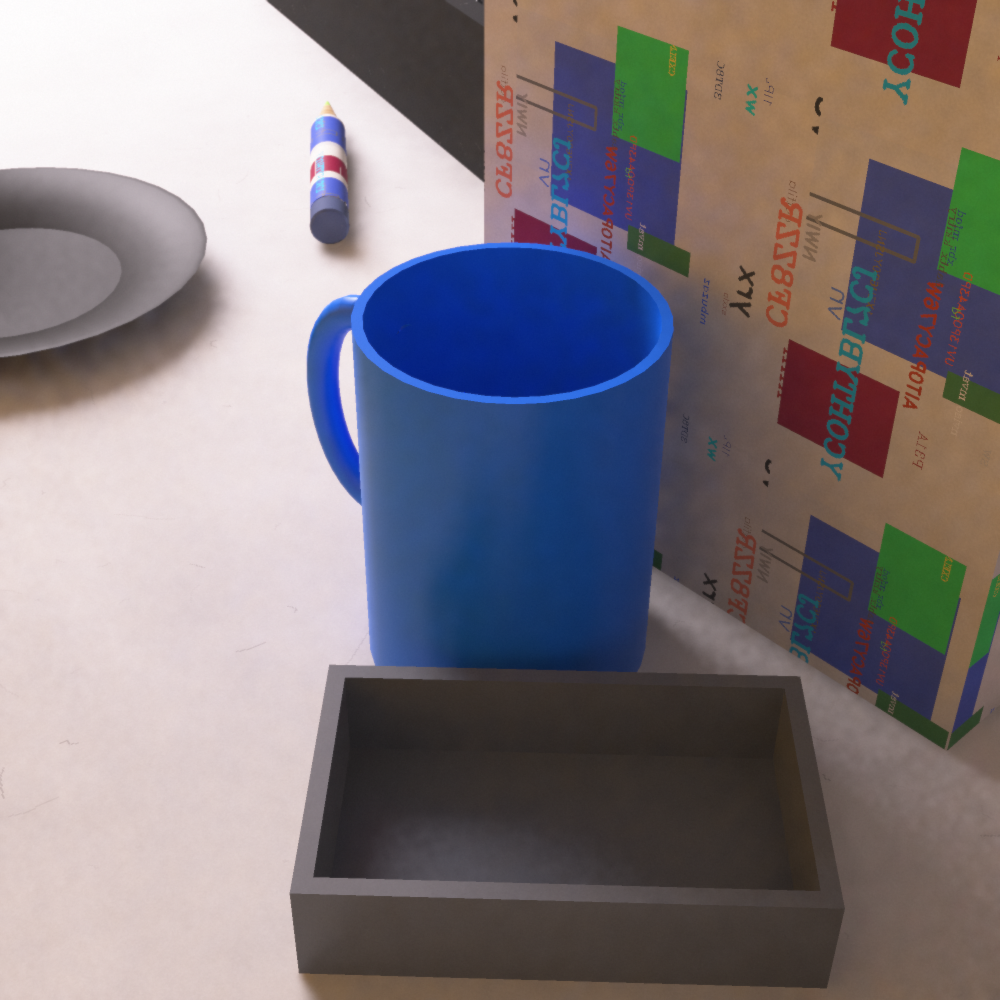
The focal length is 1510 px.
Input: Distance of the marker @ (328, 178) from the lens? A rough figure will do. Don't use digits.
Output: sixty-eight centimetres
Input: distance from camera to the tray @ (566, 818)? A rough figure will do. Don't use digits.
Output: forty centimetres
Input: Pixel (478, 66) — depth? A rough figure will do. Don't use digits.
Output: sixty-nine centimetres
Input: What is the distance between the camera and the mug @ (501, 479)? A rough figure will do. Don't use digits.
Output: thirty-seven centimetres
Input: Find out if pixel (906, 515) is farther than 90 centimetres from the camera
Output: no
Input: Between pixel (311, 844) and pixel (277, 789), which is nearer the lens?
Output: pixel (311, 844)
